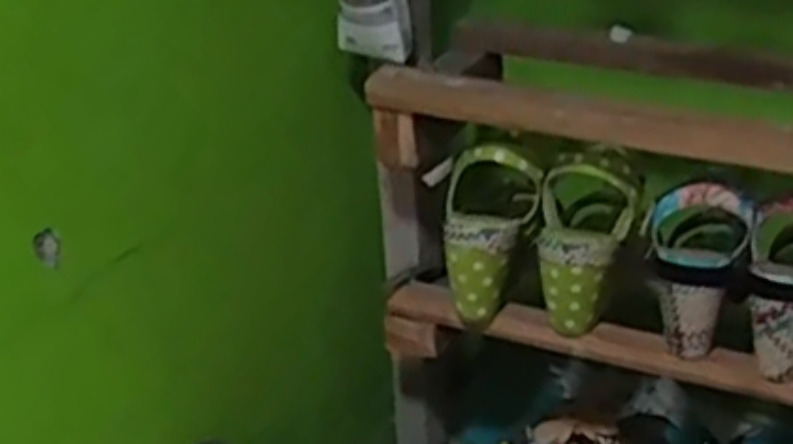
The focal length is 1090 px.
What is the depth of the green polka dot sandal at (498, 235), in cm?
89.6
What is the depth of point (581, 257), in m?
0.844
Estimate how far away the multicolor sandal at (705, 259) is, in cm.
85.6
